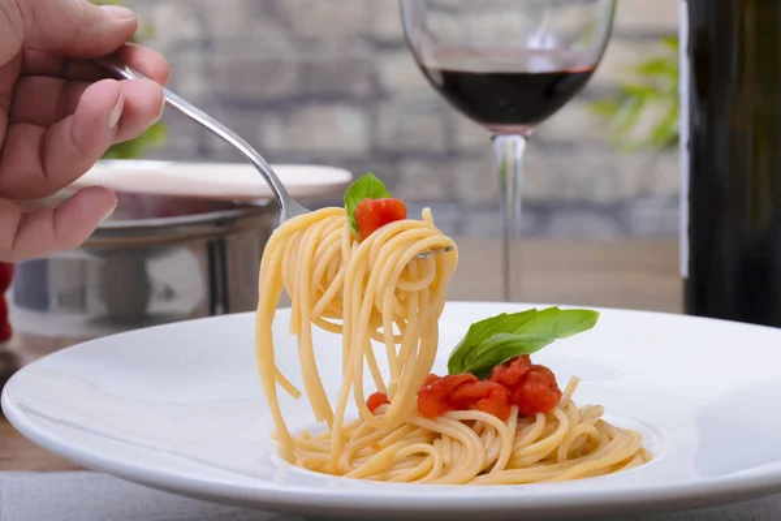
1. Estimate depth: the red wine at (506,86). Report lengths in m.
0.801
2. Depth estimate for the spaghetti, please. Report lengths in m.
0.633
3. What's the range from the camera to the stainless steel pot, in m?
0.756
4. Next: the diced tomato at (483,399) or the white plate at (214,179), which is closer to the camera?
diced tomato
